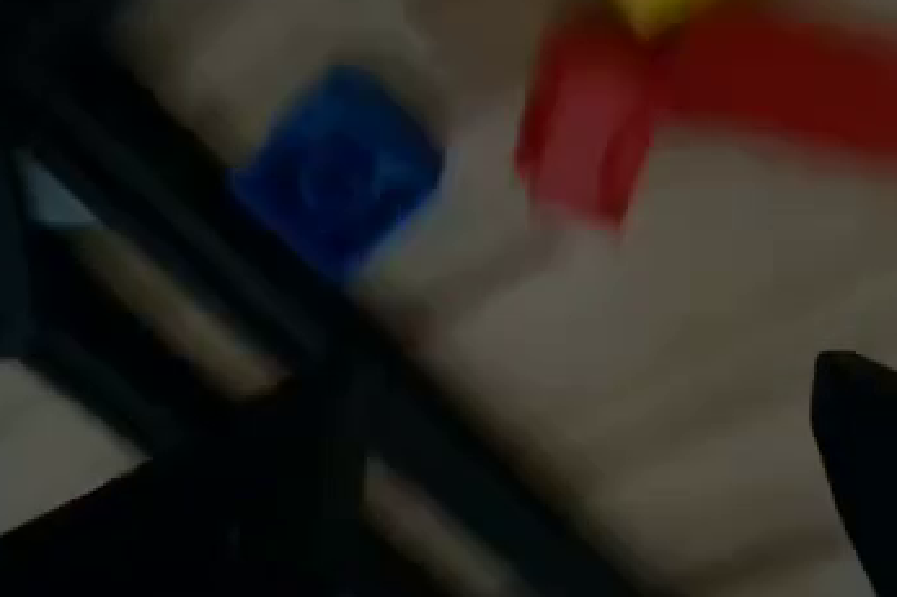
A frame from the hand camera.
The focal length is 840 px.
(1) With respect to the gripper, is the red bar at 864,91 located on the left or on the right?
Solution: Right, as far as I can tell.
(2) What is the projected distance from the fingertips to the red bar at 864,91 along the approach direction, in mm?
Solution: About 64 millimetres, forward only.
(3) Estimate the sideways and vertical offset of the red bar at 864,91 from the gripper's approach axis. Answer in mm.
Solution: It's 54 millimetres right and 29 millimetres up in the gripper's frame.
